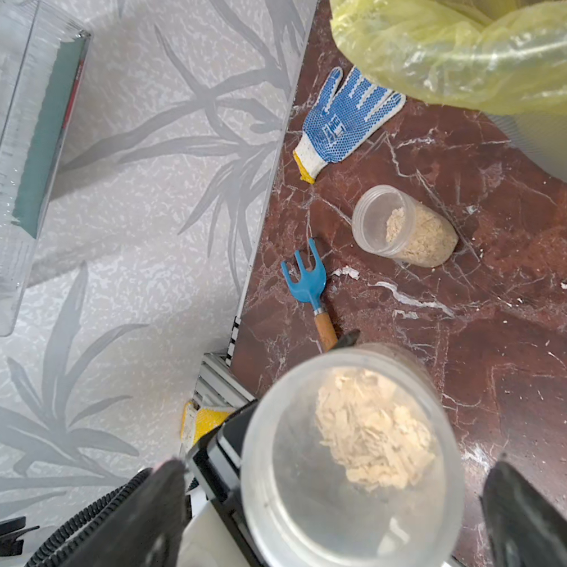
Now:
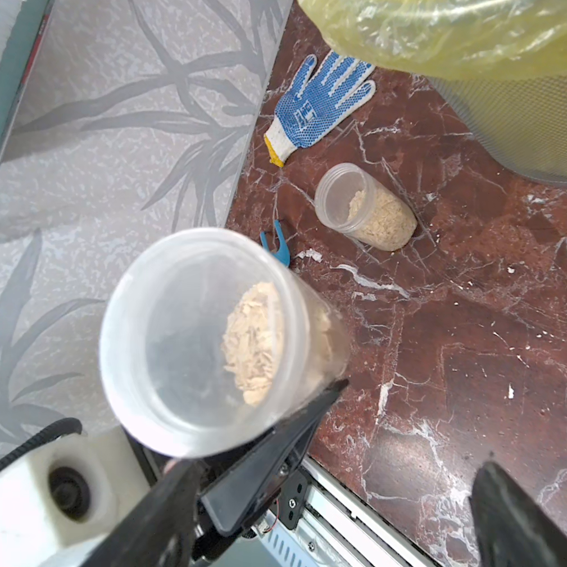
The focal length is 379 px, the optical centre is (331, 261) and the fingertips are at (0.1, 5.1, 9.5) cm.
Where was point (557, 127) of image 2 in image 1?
out of view
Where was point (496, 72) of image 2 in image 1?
[559, 108]
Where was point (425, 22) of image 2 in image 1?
[482, 67]
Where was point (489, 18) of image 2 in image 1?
[558, 63]
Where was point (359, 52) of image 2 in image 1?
[403, 89]
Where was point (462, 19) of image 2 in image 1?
[525, 63]
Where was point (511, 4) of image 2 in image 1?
out of view
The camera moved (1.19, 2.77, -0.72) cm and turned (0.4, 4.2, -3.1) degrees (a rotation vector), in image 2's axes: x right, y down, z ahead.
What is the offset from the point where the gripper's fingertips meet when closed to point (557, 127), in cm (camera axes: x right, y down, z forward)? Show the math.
Same point in image 1: out of view, so can't triangulate
Estimated depth ~ 25.6 cm
Right of the camera ~ 15.3 cm
Down from the camera ~ -8.4 cm
From the fingertips = (right, down, depth) - fingertips = (15.3, -8.4, 25.6) - (0.1, 5.1, 9.5) = (15.2, -13.5, 16.1) cm
Between the fingers? no
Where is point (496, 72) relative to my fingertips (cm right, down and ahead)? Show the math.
Same point in image 1: (559, 108)
Lens distortion: small
Without the rotation = (559, 108) rotated by (-0.4, -4.2, 3.1) degrees = (530, 128)
Parallax in y = 128 - 72 = 56 px
Pixels from centre = 128 - 261 = -133 px
Depth = (focal length * move down - pixels from centre * move ahead) / parallax = (379 * 2.77 - (-133) * (-0.72)) / 56 = (1049.83 - 95.76) / 56 = 954.07 / 56 = 17.0 cm
Right of the camera ~ 7.4 cm
Down from the camera ~ -7.9 cm
From the fingertips = (right, down, depth) - fingertips = (7.4, -7.9, 17.0) - (0.1, 5.1, 9.5) = (7.3, -13.0, 7.5) cm
Between the fingers? no
